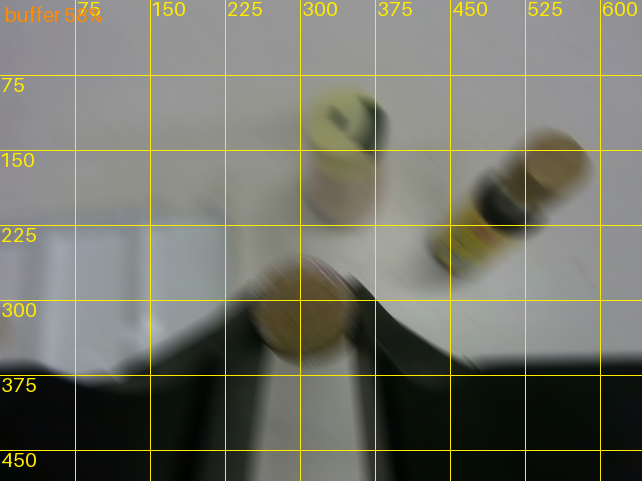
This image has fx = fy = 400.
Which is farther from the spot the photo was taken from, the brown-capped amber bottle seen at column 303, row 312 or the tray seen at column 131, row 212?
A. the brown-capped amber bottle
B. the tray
B. the tray
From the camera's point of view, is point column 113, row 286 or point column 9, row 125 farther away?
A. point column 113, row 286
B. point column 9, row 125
B. point column 9, row 125
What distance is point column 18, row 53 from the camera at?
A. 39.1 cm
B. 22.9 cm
A. 39.1 cm
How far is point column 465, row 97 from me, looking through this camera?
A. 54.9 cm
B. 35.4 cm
B. 35.4 cm
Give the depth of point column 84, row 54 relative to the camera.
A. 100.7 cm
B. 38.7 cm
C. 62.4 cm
B. 38.7 cm
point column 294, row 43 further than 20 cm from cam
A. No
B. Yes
B. Yes
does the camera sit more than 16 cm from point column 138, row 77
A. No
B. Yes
B. Yes
